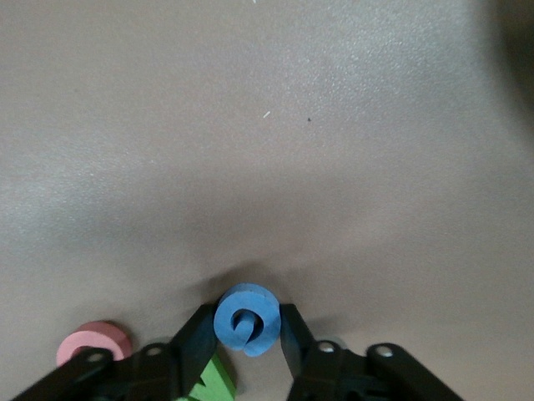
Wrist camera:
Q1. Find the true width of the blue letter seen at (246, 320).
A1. 3.0 cm.

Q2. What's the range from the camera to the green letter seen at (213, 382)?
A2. 15.2 cm.

